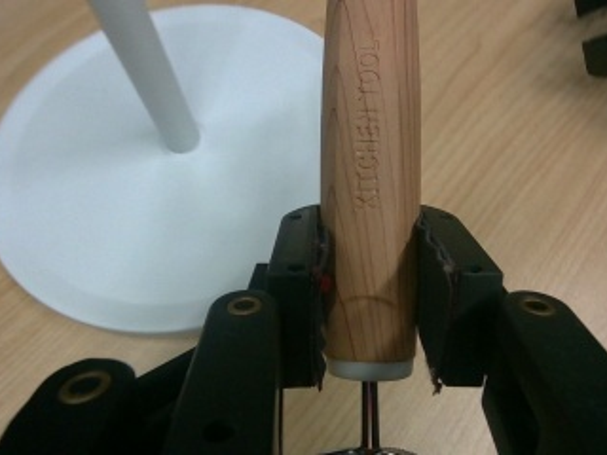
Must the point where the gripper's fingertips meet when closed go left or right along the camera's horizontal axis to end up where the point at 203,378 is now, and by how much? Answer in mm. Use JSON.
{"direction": "left", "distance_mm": 30}

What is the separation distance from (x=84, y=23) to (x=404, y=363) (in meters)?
0.31

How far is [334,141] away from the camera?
9.8cm

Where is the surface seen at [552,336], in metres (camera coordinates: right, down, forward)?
(0.039, 0.017, 0.061)

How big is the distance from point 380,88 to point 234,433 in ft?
0.26

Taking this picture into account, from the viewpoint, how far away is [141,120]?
0.24 meters

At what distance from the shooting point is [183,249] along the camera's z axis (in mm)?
203

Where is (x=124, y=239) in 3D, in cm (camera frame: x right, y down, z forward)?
(-8.7, 0.6, 20.7)

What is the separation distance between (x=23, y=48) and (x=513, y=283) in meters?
0.33

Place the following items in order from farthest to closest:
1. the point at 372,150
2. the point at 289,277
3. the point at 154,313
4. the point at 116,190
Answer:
the point at 116,190 > the point at 154,313 > the point at 372,150 > the point at 289,277

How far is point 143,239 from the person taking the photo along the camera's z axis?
206mm

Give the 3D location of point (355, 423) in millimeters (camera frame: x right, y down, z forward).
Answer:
(22, 84, 174)

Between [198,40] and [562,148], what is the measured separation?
0.746 ft

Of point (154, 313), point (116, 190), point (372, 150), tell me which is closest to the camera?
point (372, 150)

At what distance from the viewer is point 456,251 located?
0.263 feet

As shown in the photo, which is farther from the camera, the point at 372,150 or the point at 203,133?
the point at 203,133

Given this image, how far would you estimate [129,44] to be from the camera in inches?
6.52

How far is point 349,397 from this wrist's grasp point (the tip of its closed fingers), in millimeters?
100

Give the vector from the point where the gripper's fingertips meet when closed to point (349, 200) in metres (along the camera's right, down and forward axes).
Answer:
(-0.006, -0.008, -0.016)

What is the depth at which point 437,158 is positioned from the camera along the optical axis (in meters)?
0.23

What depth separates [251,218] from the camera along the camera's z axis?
0.681ft

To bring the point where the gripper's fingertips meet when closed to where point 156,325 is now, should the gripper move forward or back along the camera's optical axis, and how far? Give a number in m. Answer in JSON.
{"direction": "forward", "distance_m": 0.076}

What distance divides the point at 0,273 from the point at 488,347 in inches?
9.11

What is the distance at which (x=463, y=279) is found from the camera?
72mm

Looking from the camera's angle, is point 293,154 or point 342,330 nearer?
point 342,330

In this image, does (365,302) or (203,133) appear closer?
(365,302)

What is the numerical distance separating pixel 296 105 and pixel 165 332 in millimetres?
138
